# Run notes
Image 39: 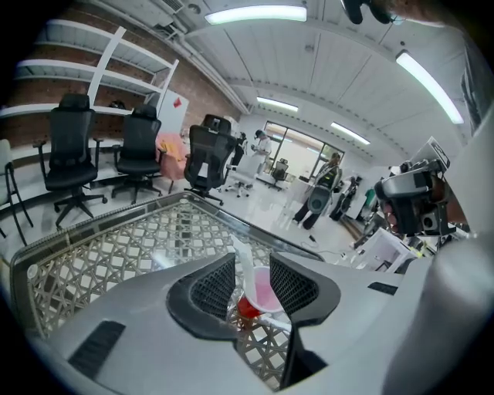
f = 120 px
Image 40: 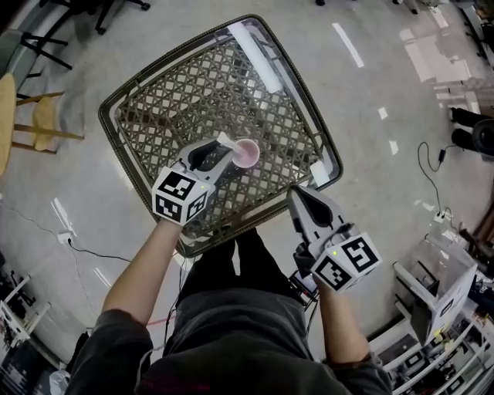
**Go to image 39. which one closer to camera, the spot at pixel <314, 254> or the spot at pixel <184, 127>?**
spot at pixel <314, 254>

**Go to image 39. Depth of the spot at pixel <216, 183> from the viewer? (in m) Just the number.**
1.4

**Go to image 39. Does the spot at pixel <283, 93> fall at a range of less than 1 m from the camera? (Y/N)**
N

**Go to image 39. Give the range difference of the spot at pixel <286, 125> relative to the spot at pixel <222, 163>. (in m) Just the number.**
2.7

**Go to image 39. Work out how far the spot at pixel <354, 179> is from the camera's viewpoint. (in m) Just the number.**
3.2

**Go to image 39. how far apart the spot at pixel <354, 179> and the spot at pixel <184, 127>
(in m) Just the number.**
5.4

